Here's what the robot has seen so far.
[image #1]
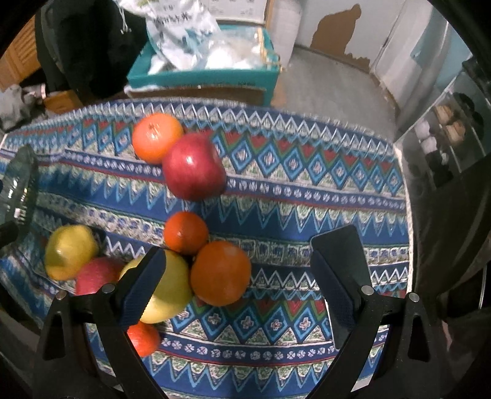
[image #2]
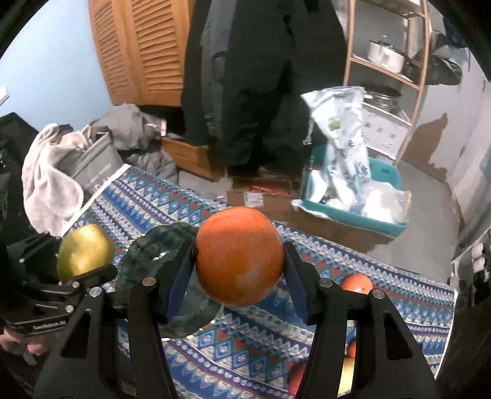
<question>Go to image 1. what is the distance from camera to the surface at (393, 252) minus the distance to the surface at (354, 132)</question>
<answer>Looks like -5.2 centimetres.</answer>
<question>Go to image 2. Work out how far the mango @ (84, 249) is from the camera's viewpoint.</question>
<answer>The mango @ (84, 249) sits about 13.0 centimetres away.</answer>
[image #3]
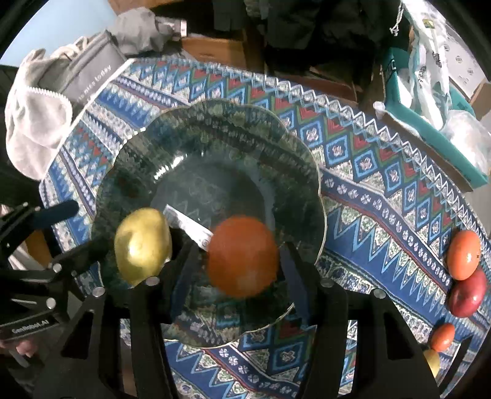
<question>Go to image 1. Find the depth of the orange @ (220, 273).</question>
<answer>Somewhere near 15.2 centimetres.</answer>
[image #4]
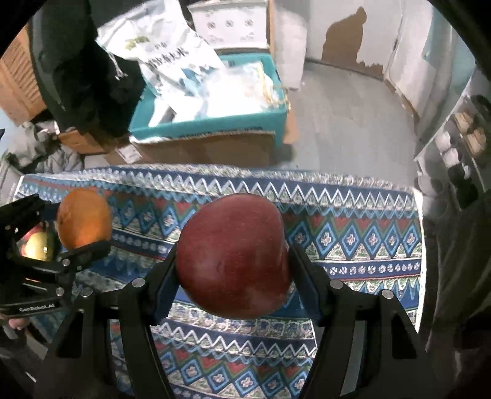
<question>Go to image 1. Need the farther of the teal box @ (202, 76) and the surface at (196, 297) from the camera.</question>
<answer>The teal box @ (202, 76) is the more distant one.</answer>
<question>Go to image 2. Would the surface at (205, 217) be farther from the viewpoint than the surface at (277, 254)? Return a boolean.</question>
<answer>True</answer>
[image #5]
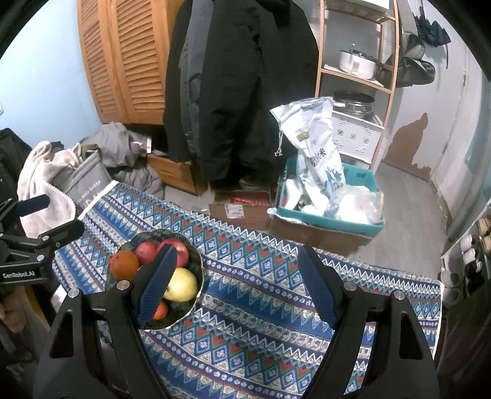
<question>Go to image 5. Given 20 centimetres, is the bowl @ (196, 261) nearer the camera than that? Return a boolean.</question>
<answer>False</answer>
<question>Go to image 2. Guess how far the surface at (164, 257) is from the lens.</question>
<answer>Roughly 38.3 centimetres from the viewpoint.</answer>
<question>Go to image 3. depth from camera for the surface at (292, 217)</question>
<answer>I'd estimate 16.4 centimetres.</answer>
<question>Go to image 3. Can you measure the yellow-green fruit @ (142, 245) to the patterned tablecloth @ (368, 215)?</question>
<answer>roughly 21.0 centimetres</answer>
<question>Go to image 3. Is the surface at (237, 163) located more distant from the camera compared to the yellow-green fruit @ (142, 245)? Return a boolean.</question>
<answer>True</answer>
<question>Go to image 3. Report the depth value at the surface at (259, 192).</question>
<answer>I'd estimate 18.9 centimetres.</answer>
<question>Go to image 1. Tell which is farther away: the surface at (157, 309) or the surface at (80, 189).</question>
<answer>The surface at (80, 189) is the farther one.</answer>
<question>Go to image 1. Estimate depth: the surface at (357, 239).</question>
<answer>20.8 centimetres from the camera.</answer>
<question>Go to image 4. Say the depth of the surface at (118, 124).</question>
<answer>Close to 63.5 centimetres.</answer>
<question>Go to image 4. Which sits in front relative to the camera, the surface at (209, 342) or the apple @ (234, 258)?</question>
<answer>That would be the apple @ (234, 258).</answer>
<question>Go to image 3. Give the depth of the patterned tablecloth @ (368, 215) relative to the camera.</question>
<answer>14.8 centimetres, roughly.</answer>
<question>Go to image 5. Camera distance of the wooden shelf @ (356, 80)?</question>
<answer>It's 47.0 centimetres away.</answer>
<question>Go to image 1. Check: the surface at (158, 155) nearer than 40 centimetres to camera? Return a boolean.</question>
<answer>True</answer>
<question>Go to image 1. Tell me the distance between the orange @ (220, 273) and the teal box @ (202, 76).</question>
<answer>About 37.9 centimetres.</answer>
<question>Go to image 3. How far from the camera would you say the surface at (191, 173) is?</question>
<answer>Maybe 22.0 centimetres.</answer>
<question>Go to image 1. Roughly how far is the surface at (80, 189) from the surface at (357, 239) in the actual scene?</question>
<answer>It comes to 39.1 centimetres.</answer>
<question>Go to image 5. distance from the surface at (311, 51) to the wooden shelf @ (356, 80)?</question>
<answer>Roughly 21.1 centimetres.</answer>
